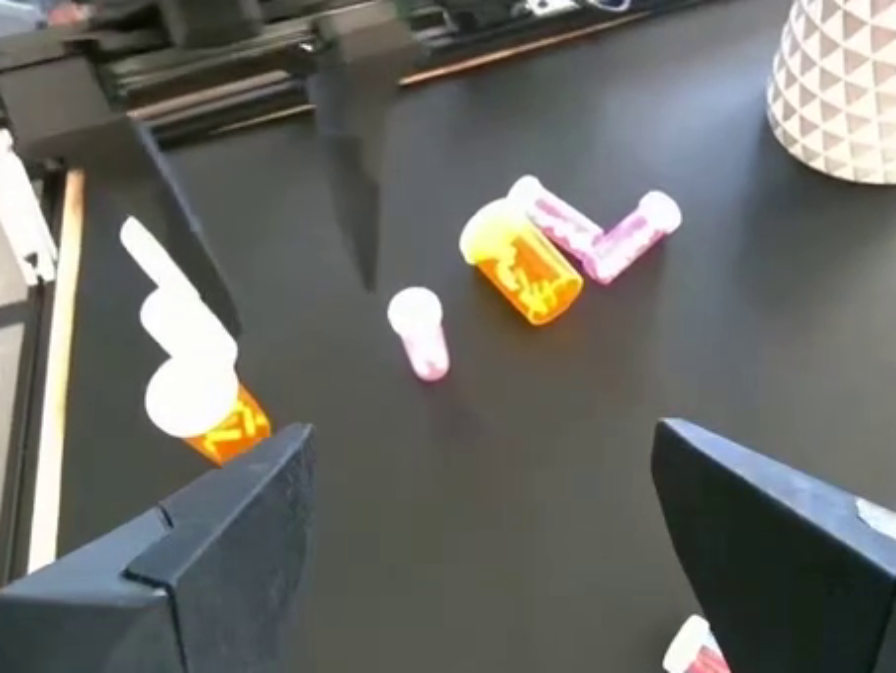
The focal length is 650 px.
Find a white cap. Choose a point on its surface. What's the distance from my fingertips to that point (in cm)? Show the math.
Where the fingertips would meet: pixel (501, 460), depth: about 10.9 cm
White cap: pixel (190, 396), depth: about 31.9 cm
Ahead = object depth - fingertip depth = 31.9 - 10.9 = 21.0 cm
Right of the fingertips: about -13.3 cm
Down from the fingertips: about 0.5 cm
Straight-line distance = sqrt(ahead^2 + right^2 + down^2) = sqrt(21.0^2 + (-13.3)^2 + 0.5^2) = 24.9 cm
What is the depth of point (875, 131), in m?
0.371
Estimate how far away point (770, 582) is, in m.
0.076
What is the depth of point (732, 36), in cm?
49.1
